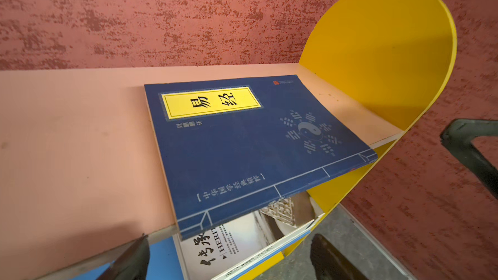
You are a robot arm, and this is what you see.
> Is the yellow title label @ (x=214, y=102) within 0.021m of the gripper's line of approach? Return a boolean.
False
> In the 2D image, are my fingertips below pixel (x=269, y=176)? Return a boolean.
True
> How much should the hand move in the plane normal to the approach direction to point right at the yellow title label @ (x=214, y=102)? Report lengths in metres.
Left 0.01m, up 0.04m
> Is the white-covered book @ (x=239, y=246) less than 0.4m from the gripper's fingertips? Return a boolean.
True
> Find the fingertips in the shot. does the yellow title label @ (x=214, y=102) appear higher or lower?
Higher
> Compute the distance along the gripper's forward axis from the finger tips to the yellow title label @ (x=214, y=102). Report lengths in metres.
0.11m
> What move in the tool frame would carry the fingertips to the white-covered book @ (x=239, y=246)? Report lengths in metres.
Right 0.01m, down 0.19m, forward 0.13m
